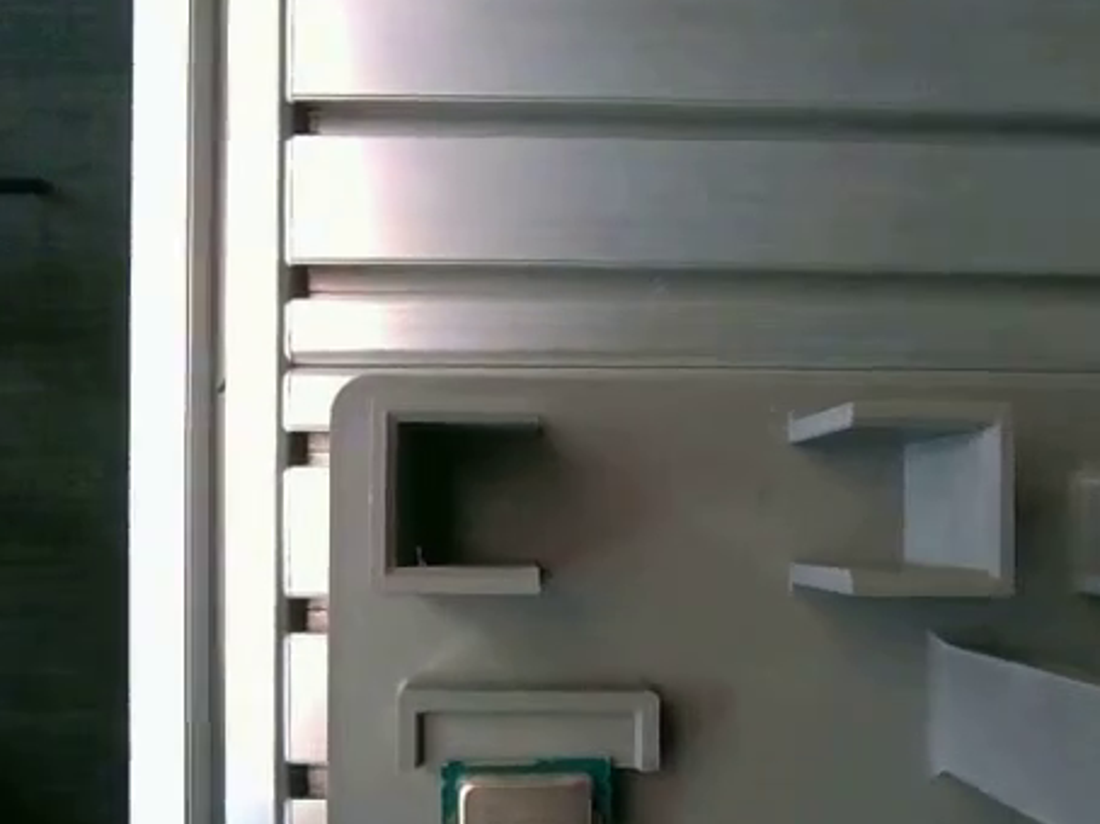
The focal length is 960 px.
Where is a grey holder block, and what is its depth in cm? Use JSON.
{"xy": [955, 459], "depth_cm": 20.2}
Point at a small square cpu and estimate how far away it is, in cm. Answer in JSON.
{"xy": [505, 810], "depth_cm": 21.1}
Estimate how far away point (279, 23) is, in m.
0.231
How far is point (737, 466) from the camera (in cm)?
22.6
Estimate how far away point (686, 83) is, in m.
0.234
